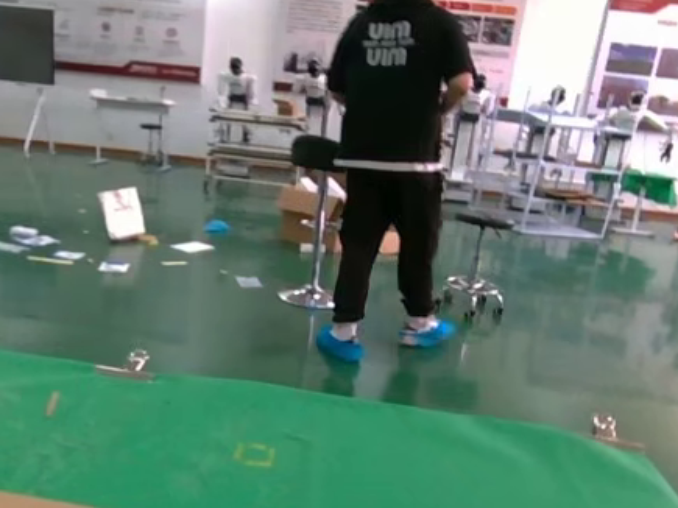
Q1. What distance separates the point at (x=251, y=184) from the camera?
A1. It's 5.3 m away.

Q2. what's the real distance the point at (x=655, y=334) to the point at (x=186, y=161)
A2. approx 3.5 m

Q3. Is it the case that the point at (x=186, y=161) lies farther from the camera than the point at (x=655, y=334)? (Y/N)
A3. Y.

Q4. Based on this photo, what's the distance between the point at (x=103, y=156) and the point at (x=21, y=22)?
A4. My estimate is 1.1 m.

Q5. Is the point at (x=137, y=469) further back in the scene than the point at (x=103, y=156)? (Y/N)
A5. N.

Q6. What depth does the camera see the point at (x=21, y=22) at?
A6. Estimated at 4.5 m.

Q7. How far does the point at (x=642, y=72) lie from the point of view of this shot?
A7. I'd say 4.3 m.

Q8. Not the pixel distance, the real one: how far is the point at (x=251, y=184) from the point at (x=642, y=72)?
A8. That's roughly 3.0 m.

